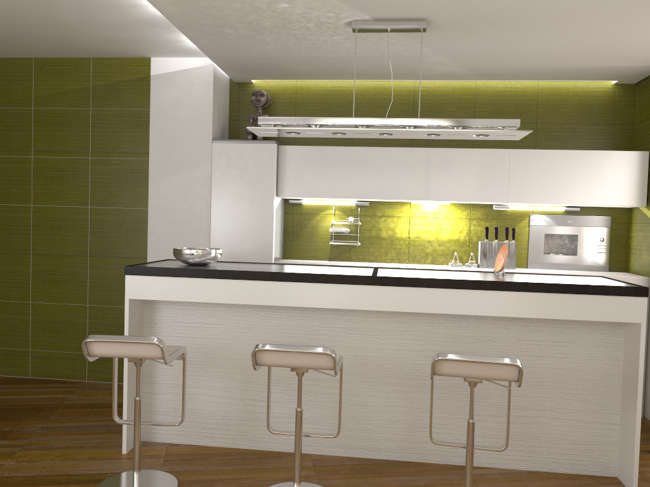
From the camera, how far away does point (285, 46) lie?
13.1ft

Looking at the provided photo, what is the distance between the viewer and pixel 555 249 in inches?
189

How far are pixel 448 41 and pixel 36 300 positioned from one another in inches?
155

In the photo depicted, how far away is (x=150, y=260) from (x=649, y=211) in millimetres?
4030

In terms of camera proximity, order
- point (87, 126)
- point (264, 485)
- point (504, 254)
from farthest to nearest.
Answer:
point (87, 126)
point (504, 254)
point (264, 485)

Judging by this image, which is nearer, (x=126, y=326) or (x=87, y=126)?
(x=126, y=326)

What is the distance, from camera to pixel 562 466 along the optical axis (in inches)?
130

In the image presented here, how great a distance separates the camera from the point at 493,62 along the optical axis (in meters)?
4.22

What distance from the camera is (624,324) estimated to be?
128 inches

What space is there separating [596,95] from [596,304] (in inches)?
96.3

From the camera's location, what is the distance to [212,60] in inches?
173

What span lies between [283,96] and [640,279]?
3295 mm

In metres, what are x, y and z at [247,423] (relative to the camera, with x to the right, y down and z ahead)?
(-0.48, 1.12, 3.51)

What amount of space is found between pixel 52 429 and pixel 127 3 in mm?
2801

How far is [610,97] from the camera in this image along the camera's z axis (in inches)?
186

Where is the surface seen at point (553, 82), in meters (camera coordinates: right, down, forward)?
(1.94, -1.37, 4.78)

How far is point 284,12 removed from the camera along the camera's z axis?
3.34 meters

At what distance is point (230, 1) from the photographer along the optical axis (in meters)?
3.20

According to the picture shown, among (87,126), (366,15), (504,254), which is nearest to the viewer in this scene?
(366,15)

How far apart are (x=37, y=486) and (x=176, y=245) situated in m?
2.18

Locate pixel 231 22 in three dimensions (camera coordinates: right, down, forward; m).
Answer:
(-0.59, -1.39, 3.54)

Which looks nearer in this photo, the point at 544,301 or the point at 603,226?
the point at 544,301

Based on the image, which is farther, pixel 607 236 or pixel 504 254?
pixel 607 236
